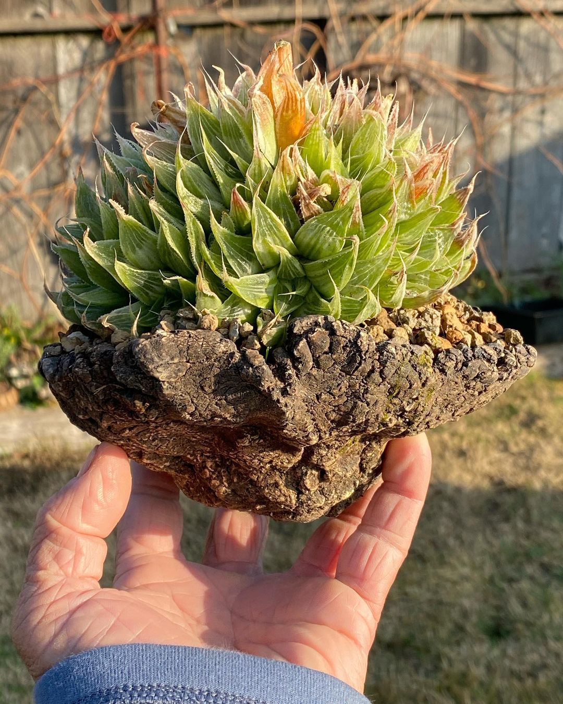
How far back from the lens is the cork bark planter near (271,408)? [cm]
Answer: The cork bark planter near (271,408) is at a depth of 29.6 cm.
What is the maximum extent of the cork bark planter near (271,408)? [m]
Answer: The overall length of the cork bark planter near (271,408) works out to 0.143 m.
